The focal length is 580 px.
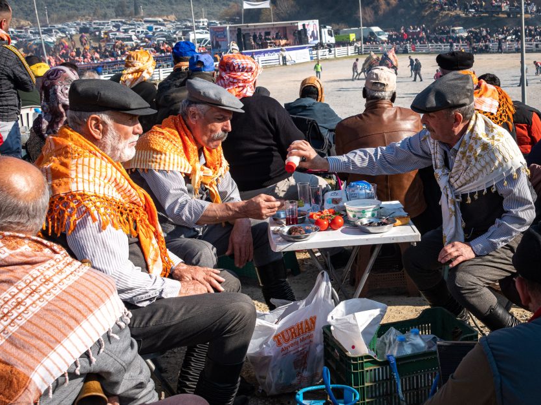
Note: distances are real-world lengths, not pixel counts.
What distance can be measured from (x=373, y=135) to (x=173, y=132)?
1.74 meters

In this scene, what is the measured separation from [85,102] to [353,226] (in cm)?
176

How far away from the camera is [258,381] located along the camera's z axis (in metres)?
3.50

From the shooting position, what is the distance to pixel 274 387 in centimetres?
343

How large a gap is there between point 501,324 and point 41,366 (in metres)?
2.60

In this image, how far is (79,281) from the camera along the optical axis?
6.88 feet

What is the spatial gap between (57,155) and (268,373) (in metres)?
1.71

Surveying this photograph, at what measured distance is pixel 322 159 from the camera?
168 inches

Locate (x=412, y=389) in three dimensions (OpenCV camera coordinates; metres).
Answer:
(0.75, 0.99, 3.09)

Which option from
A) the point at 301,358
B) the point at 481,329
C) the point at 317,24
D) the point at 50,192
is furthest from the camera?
the point at 317,24

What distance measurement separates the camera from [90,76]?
682 cm

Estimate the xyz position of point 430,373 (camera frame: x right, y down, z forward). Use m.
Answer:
(0.85, 0.91, 3.11)

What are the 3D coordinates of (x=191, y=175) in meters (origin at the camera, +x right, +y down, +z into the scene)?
(-0.54, -0.18, 3.96)

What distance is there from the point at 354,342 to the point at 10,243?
1.77 m

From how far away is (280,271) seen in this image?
4.21 meters

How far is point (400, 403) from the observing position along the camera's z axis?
308cm

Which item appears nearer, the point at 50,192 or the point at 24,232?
the point at 24,232

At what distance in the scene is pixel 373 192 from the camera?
4.10 m

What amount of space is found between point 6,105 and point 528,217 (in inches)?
195

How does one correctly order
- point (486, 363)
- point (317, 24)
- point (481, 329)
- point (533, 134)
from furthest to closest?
point (317, 24)
point (533, 134)
point (481, 329)
point (486, 363)

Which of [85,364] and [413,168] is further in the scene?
[413,168]

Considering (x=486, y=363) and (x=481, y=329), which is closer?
(x=486, y=363)

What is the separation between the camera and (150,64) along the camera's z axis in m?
8.32
